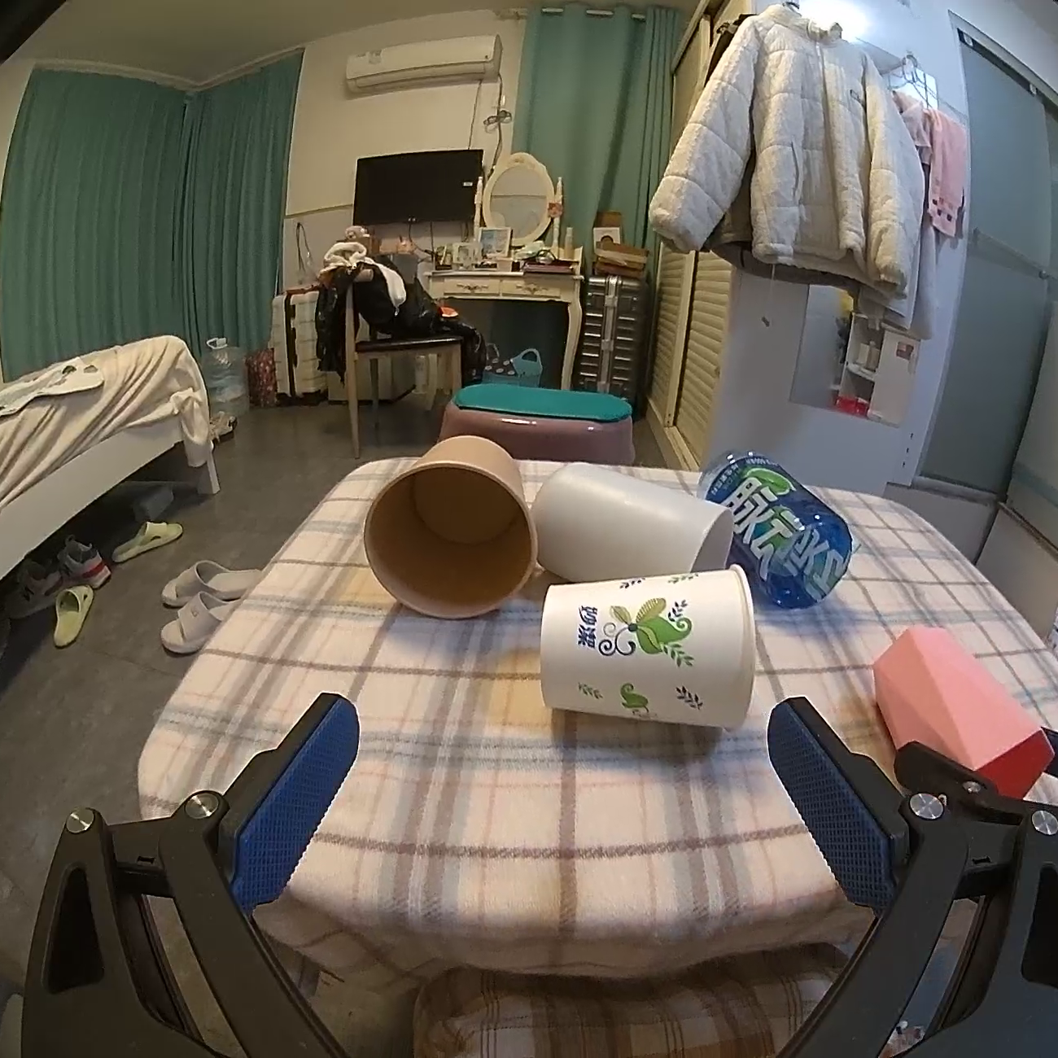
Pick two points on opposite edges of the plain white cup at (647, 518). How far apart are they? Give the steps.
Actual size: about 10.5 cm
Endpoints: (535, 525), (730, 513)
Apparent size = sqrt((730 - 535)^2 + (525 - 513)^2) = 195 px
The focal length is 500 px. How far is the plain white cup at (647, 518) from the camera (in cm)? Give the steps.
Depth = focal length * actual size / apparent size = 500 * 10.5 / 195 = 26.9 cm
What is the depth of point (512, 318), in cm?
230.8
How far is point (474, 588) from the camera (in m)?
0.28
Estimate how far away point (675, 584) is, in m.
0.19
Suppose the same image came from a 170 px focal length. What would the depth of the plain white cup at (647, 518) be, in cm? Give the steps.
Depth = focal length * actual size / apparent size = 170 * 10.5 / 195 = 9.2 cm
